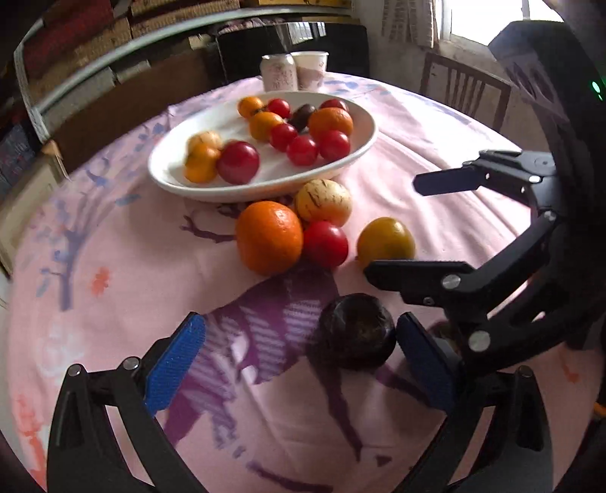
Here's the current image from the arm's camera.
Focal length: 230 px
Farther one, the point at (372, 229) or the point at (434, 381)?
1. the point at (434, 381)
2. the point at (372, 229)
2.
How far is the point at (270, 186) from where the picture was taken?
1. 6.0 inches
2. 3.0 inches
1.
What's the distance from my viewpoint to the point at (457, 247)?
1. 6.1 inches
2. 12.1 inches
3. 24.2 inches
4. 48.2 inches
1.
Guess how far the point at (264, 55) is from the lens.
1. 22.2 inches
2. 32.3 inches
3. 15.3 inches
2.
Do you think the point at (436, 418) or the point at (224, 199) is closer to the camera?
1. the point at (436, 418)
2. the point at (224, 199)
1.
